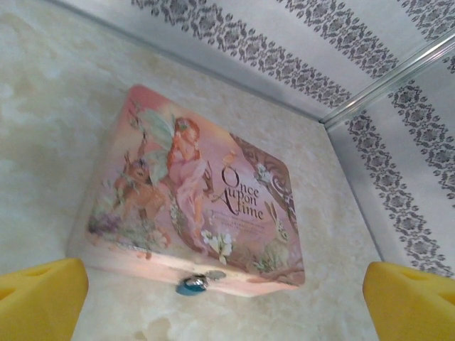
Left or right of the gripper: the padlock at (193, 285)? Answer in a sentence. Compared with the jaws, the padlock at (193, 285) is off to the left.
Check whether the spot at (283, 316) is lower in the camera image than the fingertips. Yes.
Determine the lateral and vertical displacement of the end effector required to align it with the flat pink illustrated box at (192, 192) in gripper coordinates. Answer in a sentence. To line the gripper up with the flat pink illustrated box at (192, 192) in its own frame, it should move 3.2 centimeters to the left and 6.8 centimeters down.
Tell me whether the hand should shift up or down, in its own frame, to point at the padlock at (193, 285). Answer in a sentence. For pointing at the padlock at (193, 285), the required vertical shift in the gripper frame is down.
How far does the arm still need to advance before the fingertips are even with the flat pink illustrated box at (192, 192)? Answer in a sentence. For the fingertips to be even with the flat pink illustrated box at (192, 192), the arm must advance 17.2 centimeters.
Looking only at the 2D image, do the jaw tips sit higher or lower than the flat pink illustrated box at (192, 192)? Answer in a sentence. The jaw tips are lower in the 2D image.
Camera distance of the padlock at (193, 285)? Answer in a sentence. The padlock at (193, 285) is at a depth of 27.9 centimeters.
